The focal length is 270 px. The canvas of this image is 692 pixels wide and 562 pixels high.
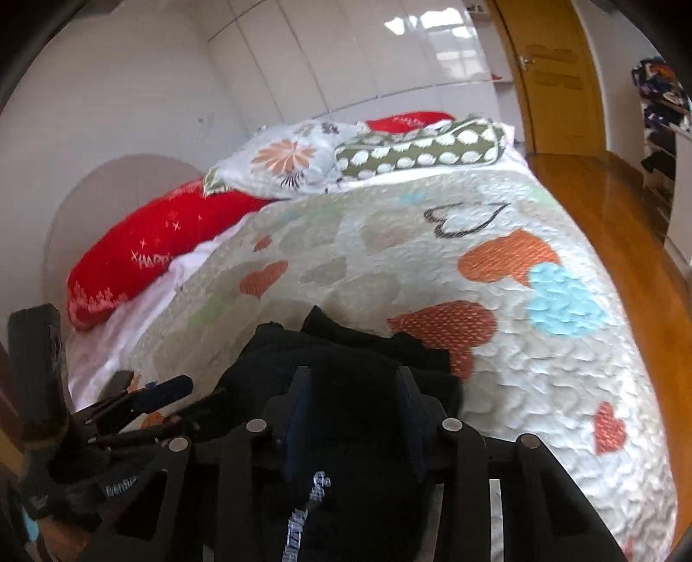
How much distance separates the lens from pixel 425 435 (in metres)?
0.074

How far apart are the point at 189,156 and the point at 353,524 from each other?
7.418 feet

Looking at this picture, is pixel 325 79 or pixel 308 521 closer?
pixel 308 521

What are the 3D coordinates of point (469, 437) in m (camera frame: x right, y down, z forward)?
(0.037, 0.039, 0.067)

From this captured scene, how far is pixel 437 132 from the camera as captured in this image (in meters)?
0.505

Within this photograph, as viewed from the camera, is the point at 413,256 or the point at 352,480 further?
the point at 413,256

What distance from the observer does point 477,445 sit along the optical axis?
0.208 feet

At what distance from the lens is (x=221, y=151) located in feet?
5.958

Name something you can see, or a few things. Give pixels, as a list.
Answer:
- pants (277,346)
- wooden floor (606,208)

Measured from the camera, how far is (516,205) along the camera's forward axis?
309mm

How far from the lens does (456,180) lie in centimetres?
43.7

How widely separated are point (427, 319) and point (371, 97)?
2.058m

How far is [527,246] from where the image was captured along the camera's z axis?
0.781 ft

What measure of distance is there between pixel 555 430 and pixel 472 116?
60.6 centimetres

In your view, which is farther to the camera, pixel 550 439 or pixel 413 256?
pixel 413 256

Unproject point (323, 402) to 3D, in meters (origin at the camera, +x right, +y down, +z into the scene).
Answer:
(-0.014, 0.054, 0.144)

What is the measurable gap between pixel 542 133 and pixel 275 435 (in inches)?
113.37

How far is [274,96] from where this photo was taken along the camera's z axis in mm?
1695
